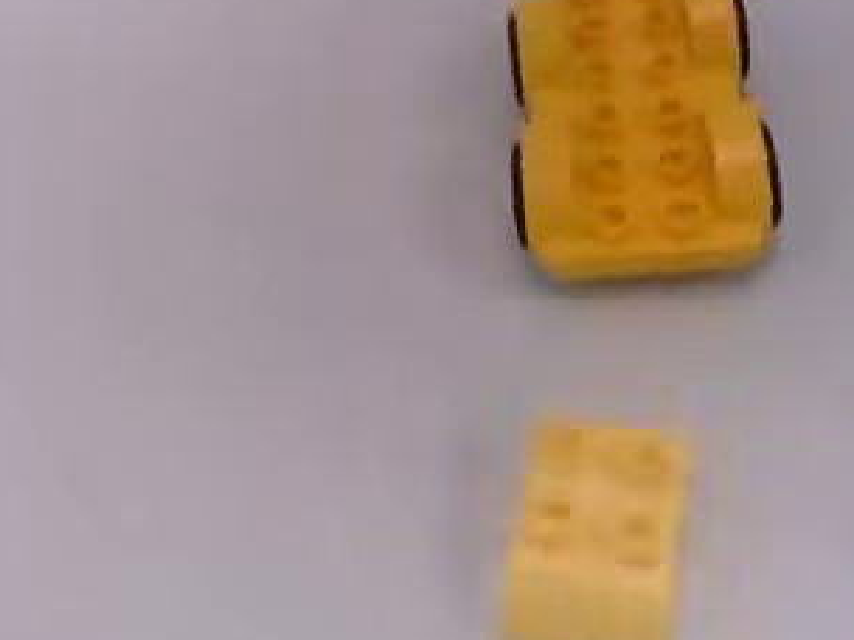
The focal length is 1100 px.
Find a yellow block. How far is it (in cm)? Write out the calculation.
Location: (596, 531)
Endpoints: (512, 550), (676, 568)
Apparent size = √((676 − 512)² + (568 − 550)²) = 165 px
True size ≈ 3.1 cm
Depth = focal length × true size / apparent size = 1100 × 3.1 / 165 = 20.7 cm
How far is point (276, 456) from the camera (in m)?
0.264
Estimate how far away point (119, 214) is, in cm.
32.4
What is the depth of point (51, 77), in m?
0.371
